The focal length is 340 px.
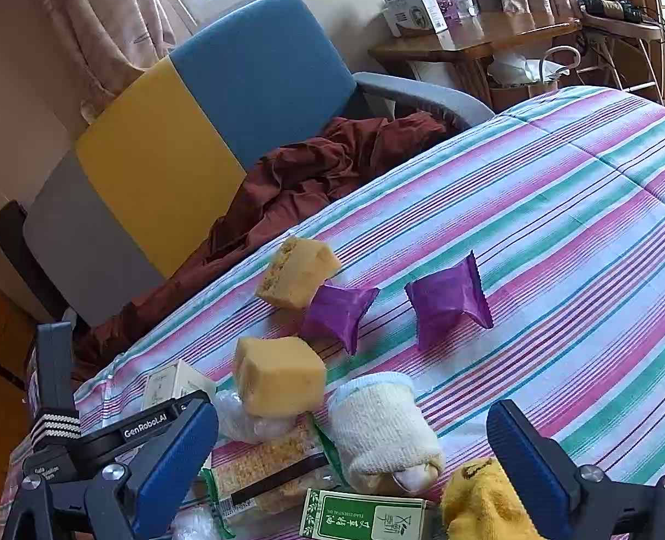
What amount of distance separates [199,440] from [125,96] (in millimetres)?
980

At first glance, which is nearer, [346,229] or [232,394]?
[232,394]

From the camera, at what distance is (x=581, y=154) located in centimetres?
27.7

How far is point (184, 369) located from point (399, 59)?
3.157ft

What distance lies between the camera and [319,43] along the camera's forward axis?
74.2 cm

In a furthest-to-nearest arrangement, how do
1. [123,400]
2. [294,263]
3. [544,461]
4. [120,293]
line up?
[120,293]
[123,400]
[294,263]
[544,461]

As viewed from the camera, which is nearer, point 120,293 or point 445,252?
point 445,252

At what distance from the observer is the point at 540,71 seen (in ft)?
2.10

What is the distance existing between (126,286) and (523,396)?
1.06m

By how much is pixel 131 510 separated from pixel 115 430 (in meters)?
0.13

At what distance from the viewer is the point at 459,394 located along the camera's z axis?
0.637 feet

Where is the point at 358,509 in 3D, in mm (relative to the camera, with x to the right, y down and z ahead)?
(13, 127, 146)

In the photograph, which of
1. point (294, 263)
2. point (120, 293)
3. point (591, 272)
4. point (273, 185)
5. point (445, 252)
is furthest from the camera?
point (120, 293)

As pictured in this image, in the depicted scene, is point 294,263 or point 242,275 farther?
point 242,275

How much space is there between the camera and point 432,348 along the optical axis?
0.23 meters

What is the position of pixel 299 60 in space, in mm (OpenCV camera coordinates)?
(-92, -549, 752)

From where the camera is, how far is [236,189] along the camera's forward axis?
33.97 inches

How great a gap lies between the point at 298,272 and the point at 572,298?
8.91 inches

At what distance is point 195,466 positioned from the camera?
3.44 inches

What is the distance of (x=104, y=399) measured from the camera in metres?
0.38

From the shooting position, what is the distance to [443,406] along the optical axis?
0.19m

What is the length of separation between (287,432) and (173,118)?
0.84 metres

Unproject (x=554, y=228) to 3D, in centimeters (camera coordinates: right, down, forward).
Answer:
(18.8, -4.0, 24.0)
